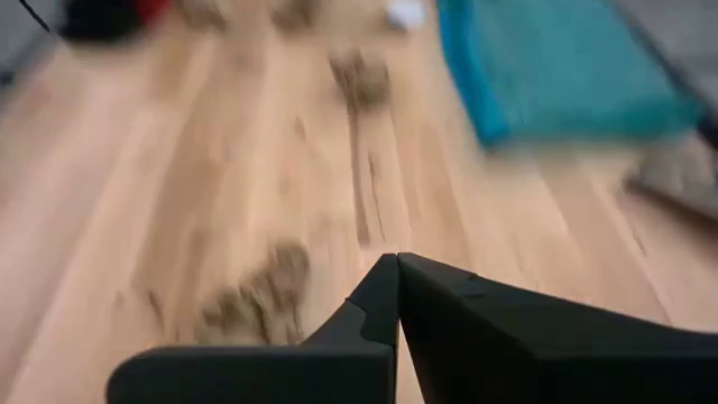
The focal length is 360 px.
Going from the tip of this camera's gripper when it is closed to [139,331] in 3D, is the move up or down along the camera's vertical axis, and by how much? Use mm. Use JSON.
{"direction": "down", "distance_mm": 69}

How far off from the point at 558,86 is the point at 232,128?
0.335 meters

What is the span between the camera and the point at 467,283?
74mm

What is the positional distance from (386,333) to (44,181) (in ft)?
1.279

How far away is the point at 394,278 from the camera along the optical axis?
86mm

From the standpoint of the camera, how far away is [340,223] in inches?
12.18

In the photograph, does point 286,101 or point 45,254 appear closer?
point 45,254

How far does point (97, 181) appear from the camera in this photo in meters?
0.323

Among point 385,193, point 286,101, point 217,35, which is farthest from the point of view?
point 217,35

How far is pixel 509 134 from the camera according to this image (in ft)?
1.101

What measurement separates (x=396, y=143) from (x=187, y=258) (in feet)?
0.708

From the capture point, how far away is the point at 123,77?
0.409m

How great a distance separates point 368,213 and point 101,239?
217 millimetres

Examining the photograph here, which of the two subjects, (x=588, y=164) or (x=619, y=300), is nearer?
(x=619, y=300)

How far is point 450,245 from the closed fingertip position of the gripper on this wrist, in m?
0.204

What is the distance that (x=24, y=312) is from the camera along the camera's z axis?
253 mm

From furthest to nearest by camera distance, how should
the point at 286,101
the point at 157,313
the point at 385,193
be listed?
1. the point at 286,101
2. the point at 385,193
3. the point at 157,313

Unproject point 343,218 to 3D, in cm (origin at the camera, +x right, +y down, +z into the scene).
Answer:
(-1.4, 1.2, 31.3)

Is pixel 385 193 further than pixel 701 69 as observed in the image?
No

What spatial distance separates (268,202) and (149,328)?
0.128 metres

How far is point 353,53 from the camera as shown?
44.9cm

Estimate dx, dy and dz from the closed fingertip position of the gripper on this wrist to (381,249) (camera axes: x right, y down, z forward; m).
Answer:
(0.007, 0.018, 0.188)

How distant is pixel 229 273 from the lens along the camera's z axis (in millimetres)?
275

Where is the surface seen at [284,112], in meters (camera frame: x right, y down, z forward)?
(-0.080, -0.097, 0.383)

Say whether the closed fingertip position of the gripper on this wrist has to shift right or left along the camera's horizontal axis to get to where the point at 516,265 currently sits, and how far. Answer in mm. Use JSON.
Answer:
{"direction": "right", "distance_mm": 116}

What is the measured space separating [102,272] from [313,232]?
161 millimetres

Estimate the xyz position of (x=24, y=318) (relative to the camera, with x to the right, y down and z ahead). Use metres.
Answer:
(-0.234, 0.079, 0.251)
